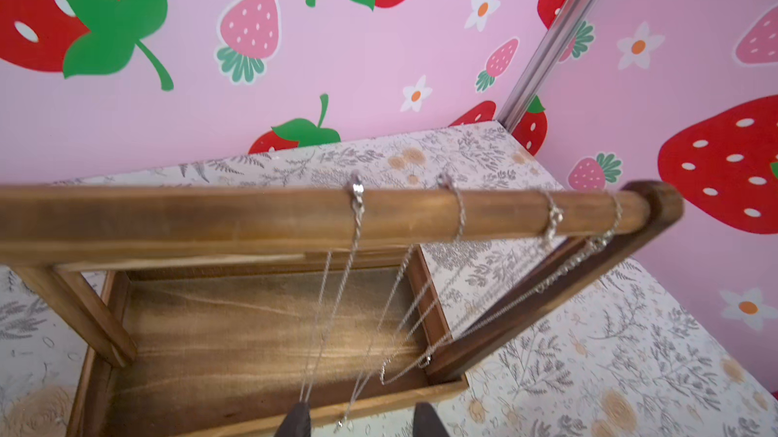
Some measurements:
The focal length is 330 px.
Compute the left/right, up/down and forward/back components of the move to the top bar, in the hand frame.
left: 7.5 centimetres, up: 5.8 centimetres, back: 0.1 centimetres
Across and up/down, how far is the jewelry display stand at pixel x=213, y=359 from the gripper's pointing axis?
left: 13.5 centimetres, down: 13.6 centimetres
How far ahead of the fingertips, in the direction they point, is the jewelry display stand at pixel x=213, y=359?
14.3 centimetres
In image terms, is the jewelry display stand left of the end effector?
yep
